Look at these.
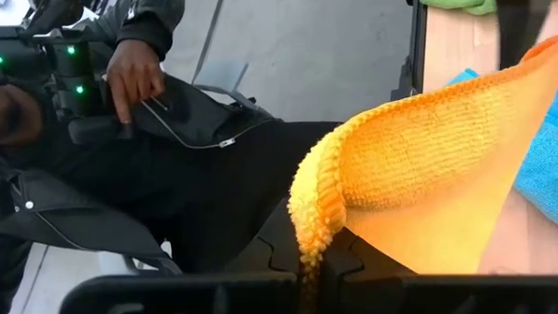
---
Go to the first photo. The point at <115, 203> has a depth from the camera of 0.67 m.
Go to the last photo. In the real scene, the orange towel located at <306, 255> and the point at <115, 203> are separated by 0.71 m, point to point.
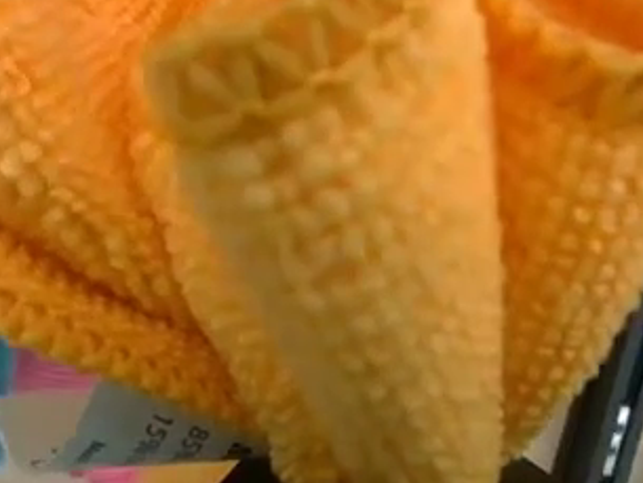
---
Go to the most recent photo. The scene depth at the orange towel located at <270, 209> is 0.06 m.
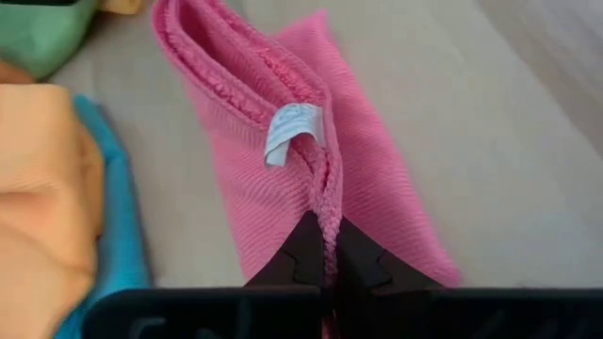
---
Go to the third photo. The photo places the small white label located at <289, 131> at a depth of 0.10 m.
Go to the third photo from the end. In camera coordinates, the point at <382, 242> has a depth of 0.12 m.
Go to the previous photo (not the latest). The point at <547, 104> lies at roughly 0.07 m from the camera.
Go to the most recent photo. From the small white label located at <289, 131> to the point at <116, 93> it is 0.19 m.
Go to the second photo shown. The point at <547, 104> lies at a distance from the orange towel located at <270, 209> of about 0.03 m.
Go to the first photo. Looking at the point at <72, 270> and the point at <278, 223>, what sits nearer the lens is the point at <278, 223>.
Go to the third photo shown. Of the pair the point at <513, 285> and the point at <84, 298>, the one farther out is the point at <84, 298>.
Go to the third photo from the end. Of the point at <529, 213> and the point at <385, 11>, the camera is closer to the point at <529, 213>.
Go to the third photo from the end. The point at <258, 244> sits 0.07 m from the camera.
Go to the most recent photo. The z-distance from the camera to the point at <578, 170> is 0.12 m.
